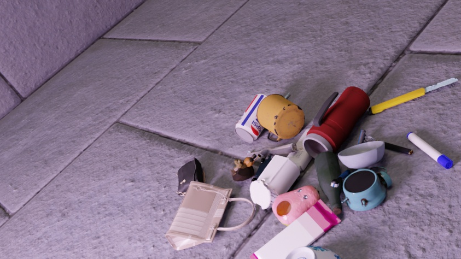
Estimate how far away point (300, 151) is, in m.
1.252
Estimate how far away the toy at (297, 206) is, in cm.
111.5
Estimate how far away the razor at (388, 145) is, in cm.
115.1
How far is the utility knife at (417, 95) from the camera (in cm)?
123.6
